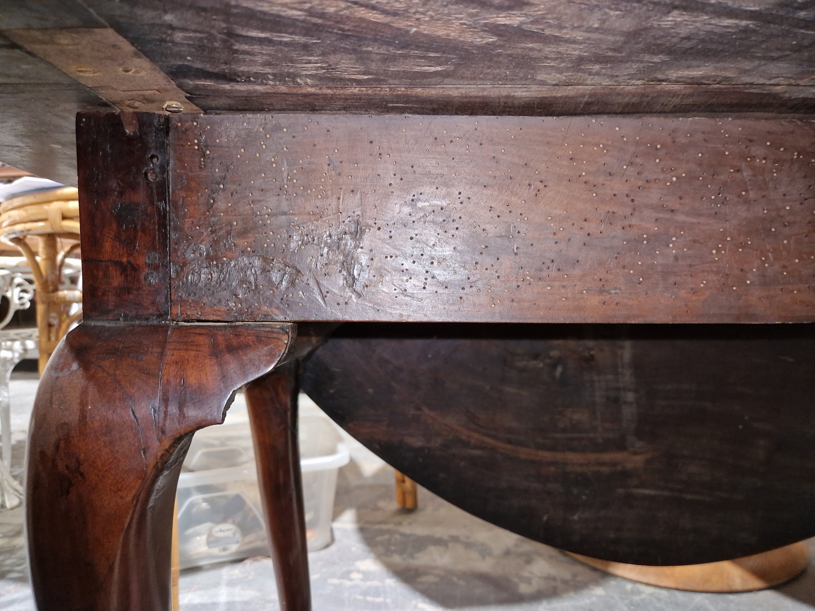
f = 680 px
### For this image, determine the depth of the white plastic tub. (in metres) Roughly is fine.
1.11 metres.

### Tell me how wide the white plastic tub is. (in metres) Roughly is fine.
0.30 metres.

